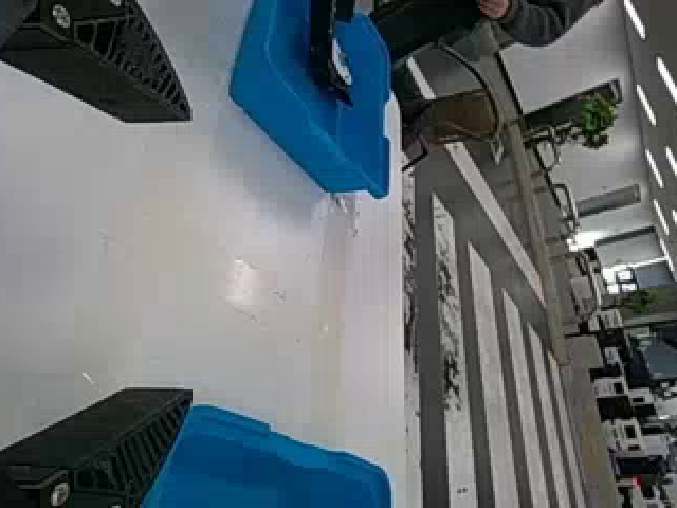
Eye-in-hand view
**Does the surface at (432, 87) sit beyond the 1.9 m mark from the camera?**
Yes

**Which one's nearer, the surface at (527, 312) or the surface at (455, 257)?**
The nearer one is the surface at (455, 257).

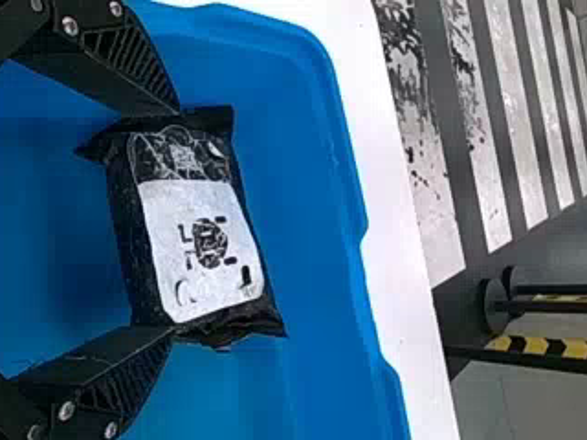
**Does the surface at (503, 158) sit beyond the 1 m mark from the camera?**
Yes

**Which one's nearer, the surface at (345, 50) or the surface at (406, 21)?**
The nearer one is the surface at (345, 50).

